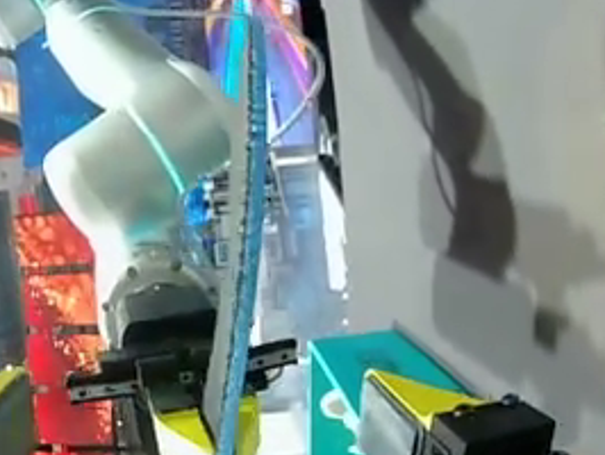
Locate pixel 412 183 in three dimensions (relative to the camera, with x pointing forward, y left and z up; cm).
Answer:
(63.1, -14.8, 5.8)

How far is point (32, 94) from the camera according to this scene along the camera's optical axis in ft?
6.808

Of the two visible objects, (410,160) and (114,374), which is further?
(410,160)

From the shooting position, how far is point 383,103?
699 millimetres

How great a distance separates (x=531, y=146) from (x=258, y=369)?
0.292 meters

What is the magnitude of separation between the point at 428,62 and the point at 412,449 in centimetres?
52.9

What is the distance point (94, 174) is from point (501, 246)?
0.376 m

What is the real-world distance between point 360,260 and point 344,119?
261 millimetres

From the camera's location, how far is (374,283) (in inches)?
32.01

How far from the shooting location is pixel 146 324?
0.868 ft

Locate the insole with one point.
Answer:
[239,185]

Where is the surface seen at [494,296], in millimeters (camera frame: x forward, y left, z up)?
(460, -197, -70)

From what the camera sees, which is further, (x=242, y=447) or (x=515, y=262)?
(x=515, y=262)

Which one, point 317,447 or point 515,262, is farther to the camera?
point 317,447

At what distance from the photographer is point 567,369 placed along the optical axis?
347mm

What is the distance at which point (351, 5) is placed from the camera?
0.758 m

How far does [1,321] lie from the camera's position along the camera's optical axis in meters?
5.500

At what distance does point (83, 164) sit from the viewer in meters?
0.355
